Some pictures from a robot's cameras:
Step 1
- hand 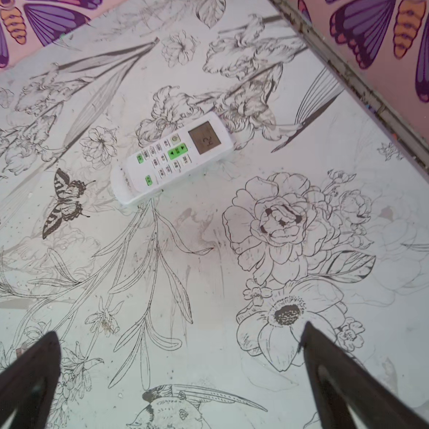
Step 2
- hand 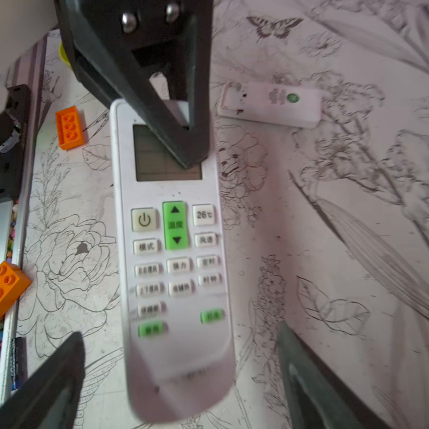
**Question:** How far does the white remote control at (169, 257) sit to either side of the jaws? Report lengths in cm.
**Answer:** Left 0.4 centimeters.

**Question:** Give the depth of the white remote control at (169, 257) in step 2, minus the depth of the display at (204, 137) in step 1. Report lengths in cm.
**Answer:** -16.6 centimeters.

